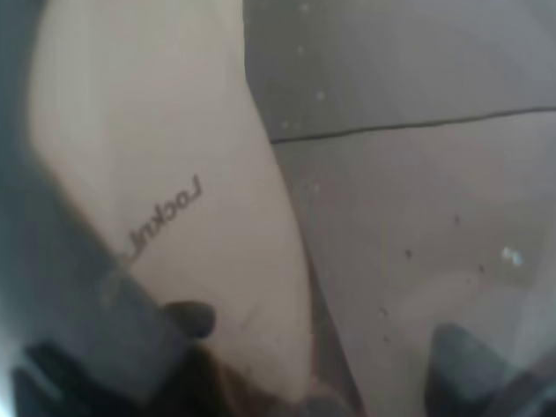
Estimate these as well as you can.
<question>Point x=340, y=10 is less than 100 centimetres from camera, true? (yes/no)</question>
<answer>Yes</answer>
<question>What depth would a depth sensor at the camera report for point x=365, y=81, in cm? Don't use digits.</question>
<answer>Fifty centimetres</answer>
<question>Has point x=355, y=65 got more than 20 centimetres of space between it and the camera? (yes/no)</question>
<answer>Yes</answer>
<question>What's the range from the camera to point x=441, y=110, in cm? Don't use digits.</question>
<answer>Forty-eight centimetres</answer>
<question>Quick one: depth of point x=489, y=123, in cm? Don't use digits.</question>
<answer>Forty-seven centimetres</answer>
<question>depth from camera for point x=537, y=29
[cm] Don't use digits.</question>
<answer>Forty-seven centimetres</answer>
